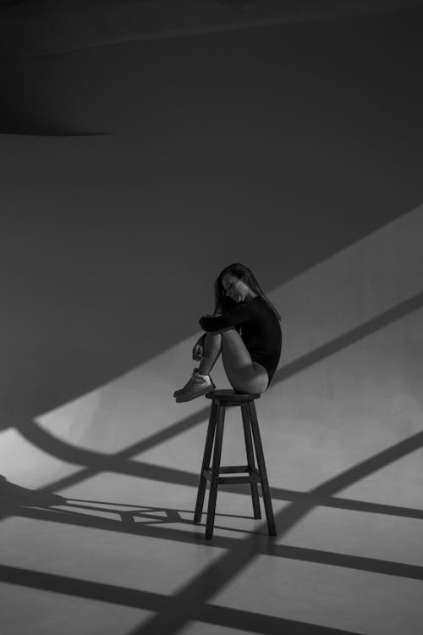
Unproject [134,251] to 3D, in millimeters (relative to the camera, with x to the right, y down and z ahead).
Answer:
(-527, -457, 5113)

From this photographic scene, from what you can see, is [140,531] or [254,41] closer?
[140,531]

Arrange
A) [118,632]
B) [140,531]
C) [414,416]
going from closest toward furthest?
[118,632] → [140,531] → [414,416]

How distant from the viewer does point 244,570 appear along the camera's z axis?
3.21m

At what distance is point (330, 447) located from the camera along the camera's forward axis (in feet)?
15.5

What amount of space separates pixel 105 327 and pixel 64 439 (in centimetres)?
82

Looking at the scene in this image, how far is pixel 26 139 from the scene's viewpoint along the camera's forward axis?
5207mm

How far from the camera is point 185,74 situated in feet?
16.6

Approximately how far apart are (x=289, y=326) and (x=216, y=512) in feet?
4.30

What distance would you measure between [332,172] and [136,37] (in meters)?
1.67

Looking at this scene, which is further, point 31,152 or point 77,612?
point 31,152

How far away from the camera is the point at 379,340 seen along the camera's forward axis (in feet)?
15.3

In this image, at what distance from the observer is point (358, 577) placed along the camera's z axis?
314 centimetres

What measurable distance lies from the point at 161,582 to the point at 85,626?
19.1 inches

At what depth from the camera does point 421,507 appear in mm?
4301

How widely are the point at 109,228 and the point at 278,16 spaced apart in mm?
1779

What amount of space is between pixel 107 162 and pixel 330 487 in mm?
2641

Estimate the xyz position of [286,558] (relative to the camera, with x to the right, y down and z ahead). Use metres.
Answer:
(0.34, 1.10, 3.39)

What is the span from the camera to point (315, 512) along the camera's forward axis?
13.8 feet

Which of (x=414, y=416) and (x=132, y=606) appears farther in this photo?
(x=414, y=416)

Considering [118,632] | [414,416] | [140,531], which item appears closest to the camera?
[118,632]

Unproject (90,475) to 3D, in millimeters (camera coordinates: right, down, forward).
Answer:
(-795, 1033, 4859)

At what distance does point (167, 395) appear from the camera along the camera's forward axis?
505 centimetres
